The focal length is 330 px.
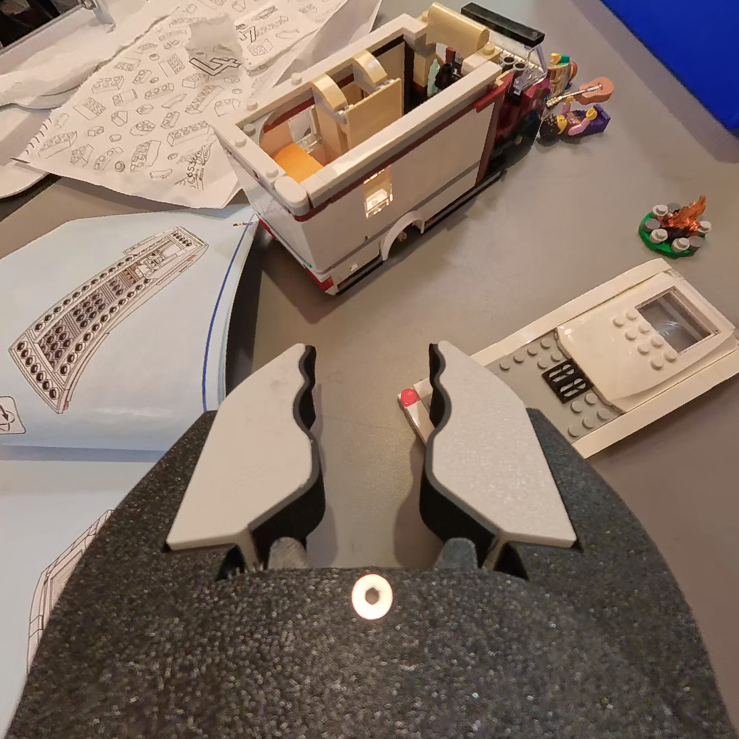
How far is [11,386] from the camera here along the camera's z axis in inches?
5.21

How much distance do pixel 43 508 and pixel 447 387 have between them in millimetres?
188

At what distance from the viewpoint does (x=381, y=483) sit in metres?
0.151

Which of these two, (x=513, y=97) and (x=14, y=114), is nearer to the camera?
(x=513, y=97)

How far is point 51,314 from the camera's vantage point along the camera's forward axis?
14.4 cm

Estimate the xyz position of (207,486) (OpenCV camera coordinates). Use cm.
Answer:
(-3.4, 2.5, 7.1)

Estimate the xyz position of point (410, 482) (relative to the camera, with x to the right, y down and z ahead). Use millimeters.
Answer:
(19, 52, 150)

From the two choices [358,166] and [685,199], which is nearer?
[358,166]

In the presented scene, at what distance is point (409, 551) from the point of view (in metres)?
0.140

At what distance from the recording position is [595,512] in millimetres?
64

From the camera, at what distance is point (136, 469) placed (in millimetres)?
156

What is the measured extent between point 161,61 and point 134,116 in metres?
0.064

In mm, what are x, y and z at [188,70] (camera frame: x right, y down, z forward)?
(-136, -225, 253)

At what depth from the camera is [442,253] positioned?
194 millimetres

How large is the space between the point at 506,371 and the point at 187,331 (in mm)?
143

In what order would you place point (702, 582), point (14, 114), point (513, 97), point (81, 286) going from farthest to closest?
point (14, 114) > point (513, 97) > point (81, 286) > point (702, 582)

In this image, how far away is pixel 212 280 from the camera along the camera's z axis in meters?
0.156

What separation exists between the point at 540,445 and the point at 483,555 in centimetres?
3.0

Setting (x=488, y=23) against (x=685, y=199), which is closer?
(x=488, y=23)

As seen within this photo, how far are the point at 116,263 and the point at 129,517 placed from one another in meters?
0.150

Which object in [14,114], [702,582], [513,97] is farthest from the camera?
[14,114]

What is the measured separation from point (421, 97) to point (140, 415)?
215mm

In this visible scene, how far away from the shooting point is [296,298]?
0.626 ft
